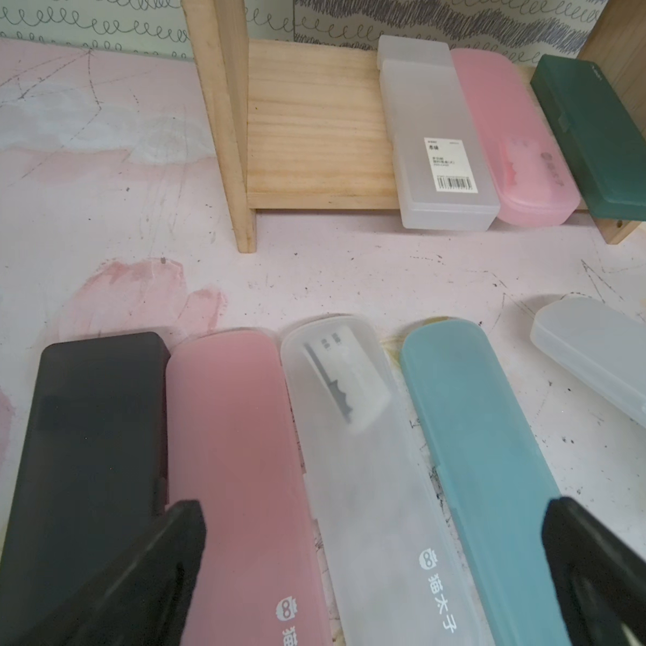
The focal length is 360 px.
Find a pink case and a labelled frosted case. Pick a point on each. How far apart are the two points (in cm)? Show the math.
Pink case: pixel (536, 187), depth ~ 29.2 cm
Labelled frosted case: pixel (393, 559), depth ~ 21.7 cm
Difference across the image ~ 26.3 cm
Depth difference = 29.2 - 21.7 = 7.5 cm
Straight-line distance = sqrt(difference across the image**2 + depth difference**2) = sqrt(26.3**2 + 7.5**2) = 27.3 cm
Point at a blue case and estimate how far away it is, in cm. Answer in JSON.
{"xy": [493, 472], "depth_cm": 25.2}
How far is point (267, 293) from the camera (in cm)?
30.5
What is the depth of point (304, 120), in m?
0.314
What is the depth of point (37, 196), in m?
0.312
